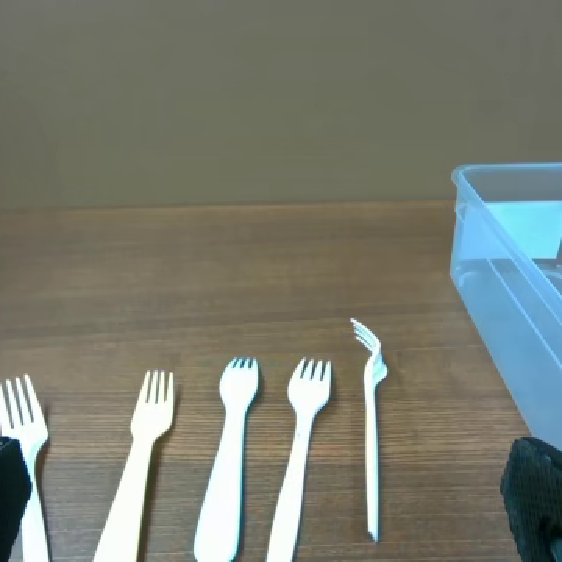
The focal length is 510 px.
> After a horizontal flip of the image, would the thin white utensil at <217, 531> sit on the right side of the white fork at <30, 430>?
No
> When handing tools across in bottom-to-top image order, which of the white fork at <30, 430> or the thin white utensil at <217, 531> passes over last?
The white fork
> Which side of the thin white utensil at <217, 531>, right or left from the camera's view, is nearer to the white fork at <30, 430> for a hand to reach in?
Left
